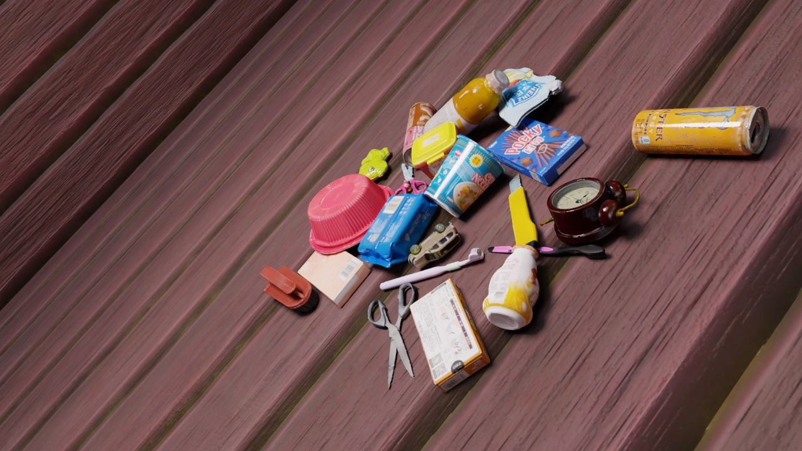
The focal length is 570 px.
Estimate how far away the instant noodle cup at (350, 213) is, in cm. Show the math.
Edges: (367, 177), (314, 250)
Actual span: about 17.2 cm
Span in the image = sqrt((367 - 314)^2 + (250 - 177)^2) = 90 px
Depth = focal length * actual span / span in the image = 570 * 17.2 / 90 = 108.9 cm
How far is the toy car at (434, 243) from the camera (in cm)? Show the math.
Edges: (414, 267), (454, 227)
Actual span: about 8.9 cm
Span in the image = sqrt((454 - 414)^2 + (267 - 227)^2) = 57 px
Depth = focal length * actual span / span in the image = 570 * 8.9 / 57 = 89.0 cm
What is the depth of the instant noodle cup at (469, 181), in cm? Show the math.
Edges: (485, 148), (441, 206)
Actual span: about 11.9 cm
Span in the image = sqrt((485 - 441)^2 + (206 - 148)^2) = 73 px
Depth = focal length * actual span / span in the image = 570 * 11.9 / 73 = 92.9 cm
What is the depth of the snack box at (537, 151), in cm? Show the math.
Edges: (487, 149), (586, 146)
Actual span: about 15.8 cm
Span in the image = sqrt((586 - 487)^2 + (149 - 146)^2) = 99 px
Depth = focal length * actual span / span in the image = 570 * 15.8 / 99 = 91.0 cm
